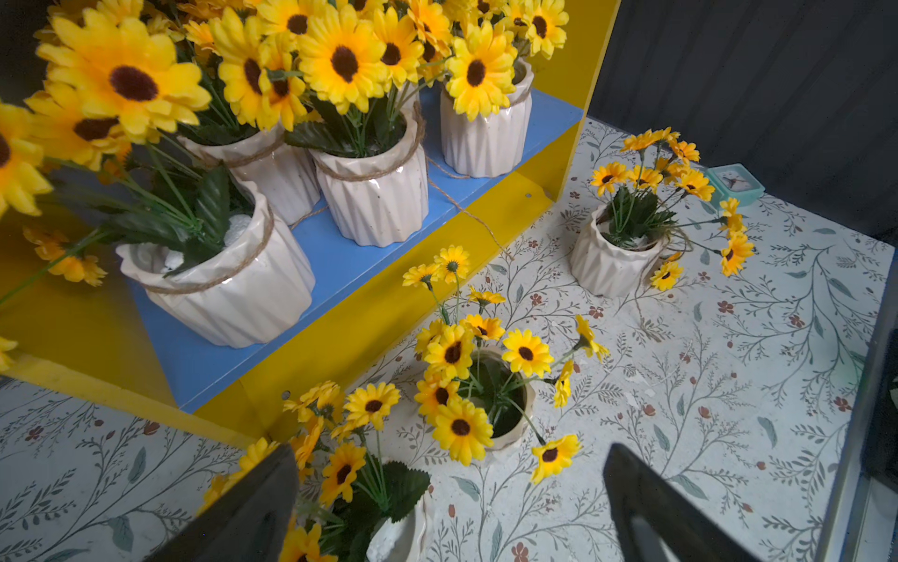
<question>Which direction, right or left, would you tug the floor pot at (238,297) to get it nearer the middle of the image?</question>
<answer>right</answer>
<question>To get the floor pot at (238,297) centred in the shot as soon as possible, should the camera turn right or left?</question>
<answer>left</answer>
